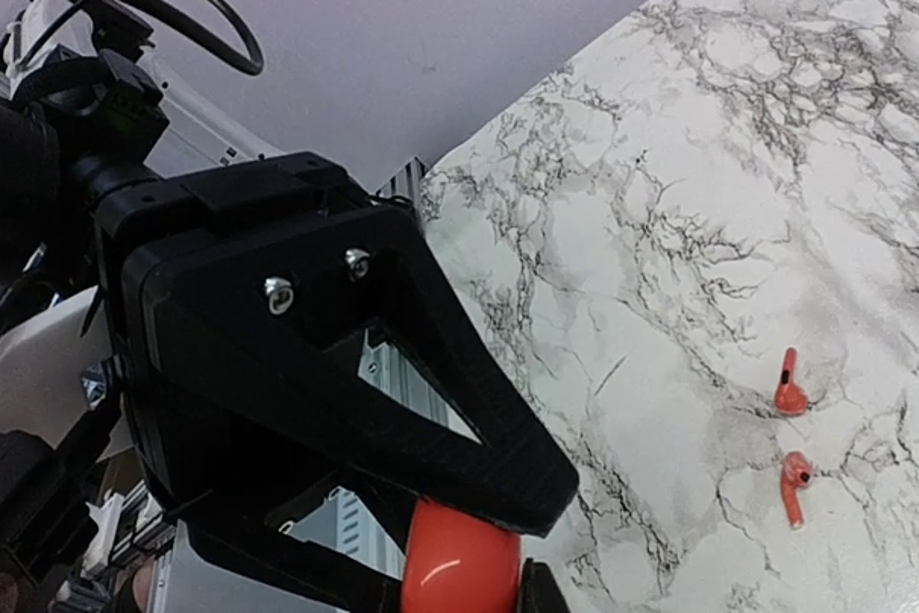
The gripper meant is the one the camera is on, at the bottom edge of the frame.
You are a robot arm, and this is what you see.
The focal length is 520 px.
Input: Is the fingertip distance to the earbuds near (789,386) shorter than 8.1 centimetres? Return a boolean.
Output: false
